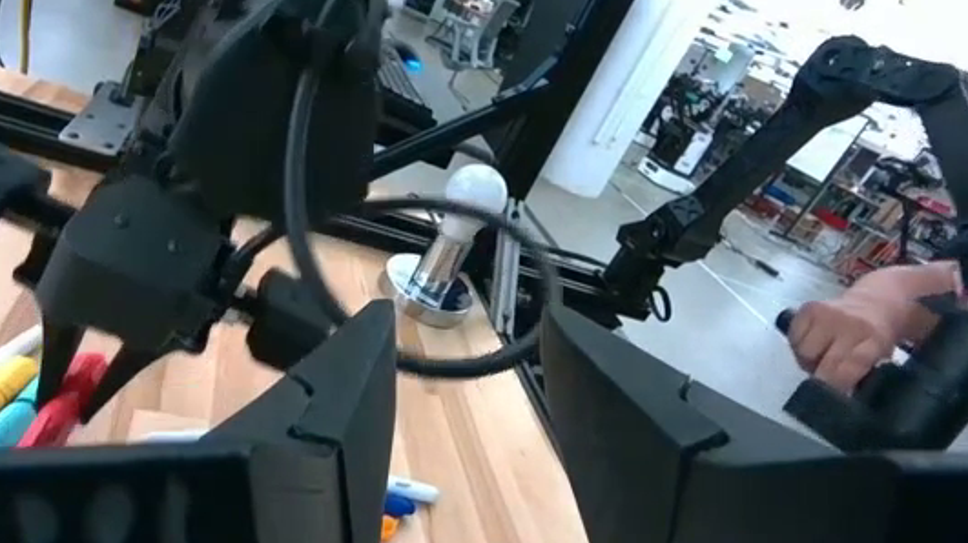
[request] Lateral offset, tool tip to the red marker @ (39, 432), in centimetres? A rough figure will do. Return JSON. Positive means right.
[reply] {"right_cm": -18}
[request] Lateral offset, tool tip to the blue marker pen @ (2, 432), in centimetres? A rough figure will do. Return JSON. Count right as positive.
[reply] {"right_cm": -21}
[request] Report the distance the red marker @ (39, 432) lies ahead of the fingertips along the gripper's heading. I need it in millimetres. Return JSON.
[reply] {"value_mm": 119}
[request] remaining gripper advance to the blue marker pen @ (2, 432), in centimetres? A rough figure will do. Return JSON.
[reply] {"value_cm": 13}
